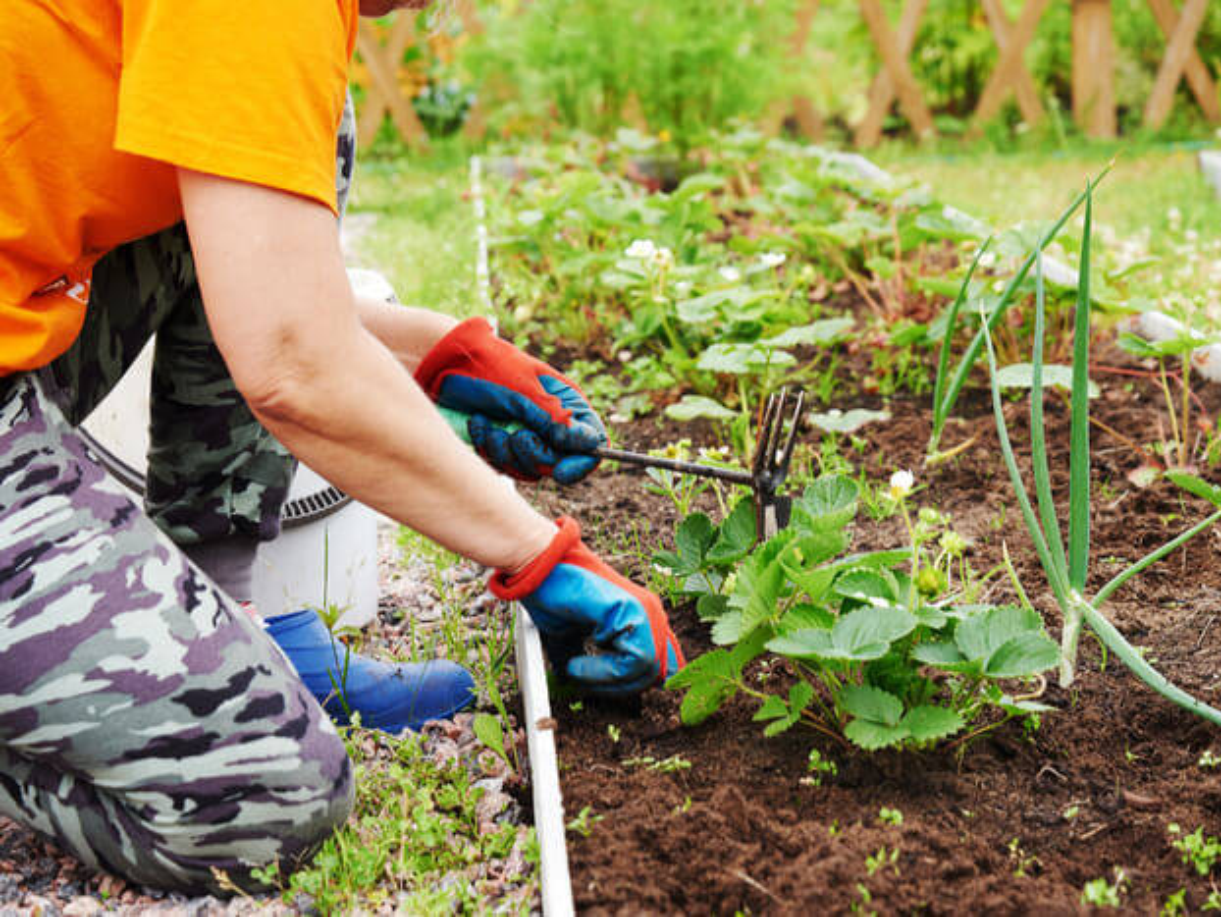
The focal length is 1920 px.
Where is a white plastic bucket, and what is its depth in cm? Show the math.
Location: (309, 519)
Endpoints: (120, 381), (375, 597)
Size in the image = √((375 - 120)² + (597 - 381)²) = 334 px
Real size ≈ 37.9 cm
Distance from the camera = focal length · real size / size in the image = 1920 · 37.9 / 334 = 217.9 cm
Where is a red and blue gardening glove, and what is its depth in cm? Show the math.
Location: (593, 617)
Endpoints: (530, 562), (662, 682)
Size in the image = √((662 - 530)² + (682 - 562)²) = 178 px
Real size ≈ 16.9 cm
Distance from the camera = focal length · real size / size in the image = 1920 · 16.9 / 178 = 182.3 cm
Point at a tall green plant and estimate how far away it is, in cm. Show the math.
Location: (1080, 539)
Endpoints: (1037, 252), (1206, 719)
Size in the image = √((1206 - 1037)² + (719 - 252)²) = 497 px
Real size ≈ 46.2 cm
Distance from the camera = focal length · real size / size in the image = 1920 · 46.2 / 497 = 178.5 cm
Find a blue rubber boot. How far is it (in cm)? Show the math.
Location: (370, 678)
Endpoints: (267, 633), (470, 705)
Size in the image = √((470 - 267)² + (705 - 633)²) = 215 px
Real size ≈ 22.5 cm
Distance from the camera = focal length · real size / size in the image = 1920 · 22.5 / 215 = 200.9 cm
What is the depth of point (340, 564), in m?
2.202
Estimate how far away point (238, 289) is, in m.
1.596
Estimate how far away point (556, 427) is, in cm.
206.3
